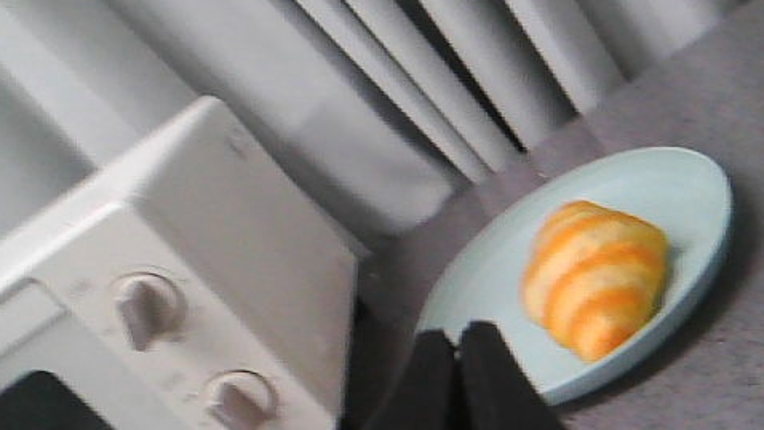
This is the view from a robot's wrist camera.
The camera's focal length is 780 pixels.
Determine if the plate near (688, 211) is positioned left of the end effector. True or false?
false
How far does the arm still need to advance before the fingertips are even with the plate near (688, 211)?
12.2 inches
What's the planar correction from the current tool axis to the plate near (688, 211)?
5.3 inches right, then 4.2 inches down
